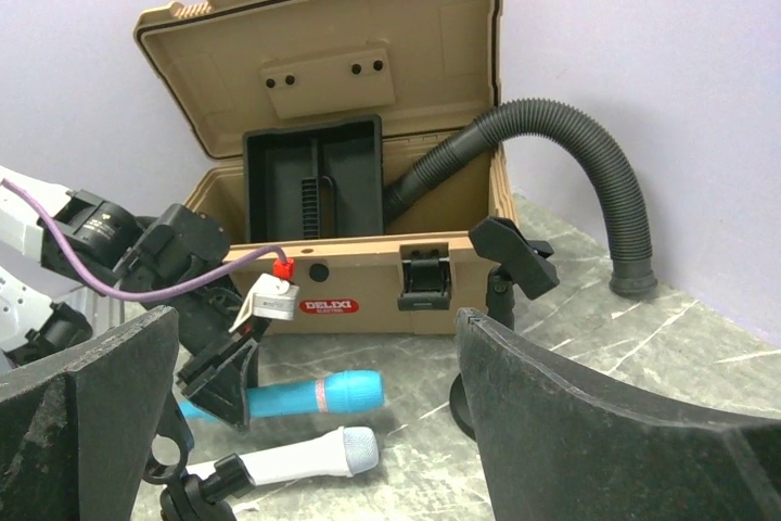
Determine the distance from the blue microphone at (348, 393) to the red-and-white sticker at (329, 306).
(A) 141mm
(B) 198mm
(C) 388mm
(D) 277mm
(A) 141mm
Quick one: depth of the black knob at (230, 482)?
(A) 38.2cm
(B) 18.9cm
(B) 18.9cm
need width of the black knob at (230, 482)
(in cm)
2.0cm
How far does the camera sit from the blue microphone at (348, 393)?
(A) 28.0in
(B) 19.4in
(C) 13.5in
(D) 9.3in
(B) 19.4in
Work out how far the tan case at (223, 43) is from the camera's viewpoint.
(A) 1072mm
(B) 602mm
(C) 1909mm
(B) 602mm
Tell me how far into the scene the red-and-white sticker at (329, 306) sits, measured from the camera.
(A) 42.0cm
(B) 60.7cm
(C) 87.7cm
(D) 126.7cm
(B) 60.7cm
